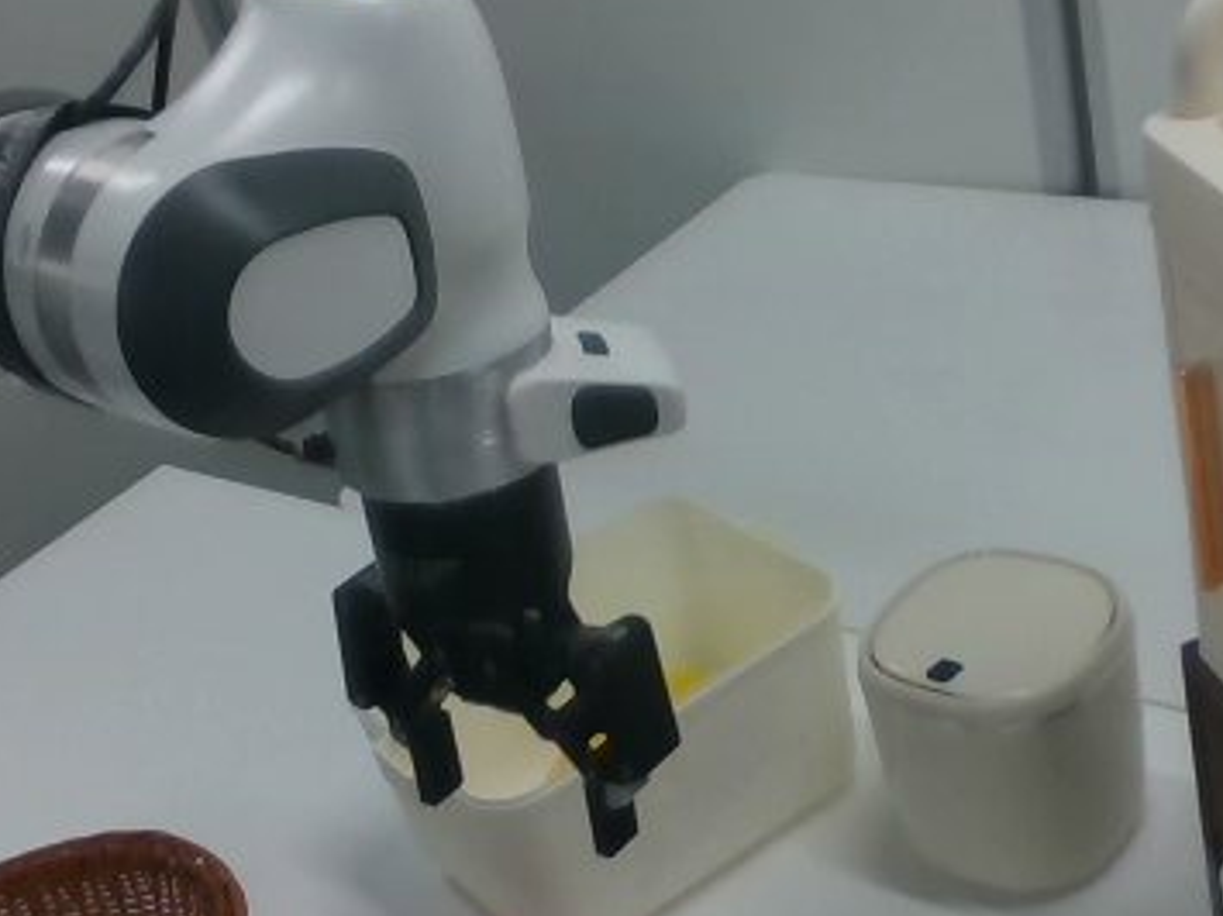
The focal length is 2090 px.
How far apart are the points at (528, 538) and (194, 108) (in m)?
0.199
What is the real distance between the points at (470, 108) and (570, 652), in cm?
21.1
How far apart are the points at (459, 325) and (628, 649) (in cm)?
14.1
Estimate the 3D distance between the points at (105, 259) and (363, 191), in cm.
8.2
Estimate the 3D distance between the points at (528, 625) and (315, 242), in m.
0.196
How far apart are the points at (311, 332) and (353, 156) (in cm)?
5.9
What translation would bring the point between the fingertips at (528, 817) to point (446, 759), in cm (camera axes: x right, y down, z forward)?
-3.6, -2.2, 1.8
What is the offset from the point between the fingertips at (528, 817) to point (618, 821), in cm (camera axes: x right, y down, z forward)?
3.8, -0.4, -4.2
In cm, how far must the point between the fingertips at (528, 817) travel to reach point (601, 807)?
5.7
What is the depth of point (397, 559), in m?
0.770
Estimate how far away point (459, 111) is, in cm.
68.8
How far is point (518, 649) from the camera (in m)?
0.796
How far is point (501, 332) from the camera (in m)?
0.725
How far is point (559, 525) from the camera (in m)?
0.783
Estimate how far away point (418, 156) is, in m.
0.682
